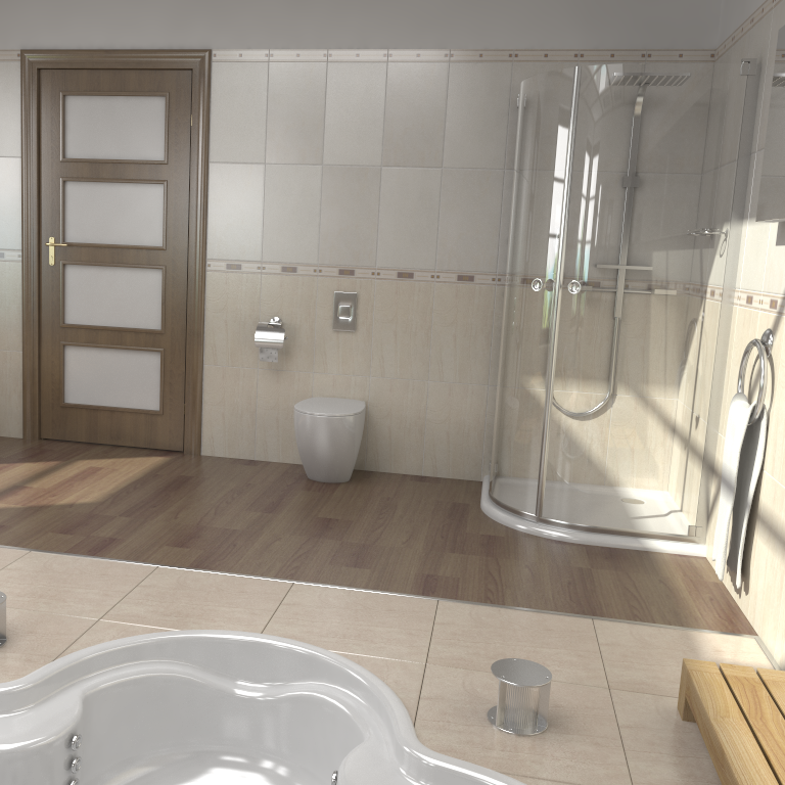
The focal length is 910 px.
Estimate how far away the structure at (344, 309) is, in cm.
469.9
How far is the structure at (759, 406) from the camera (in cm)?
303.2
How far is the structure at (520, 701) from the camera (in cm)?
227.5
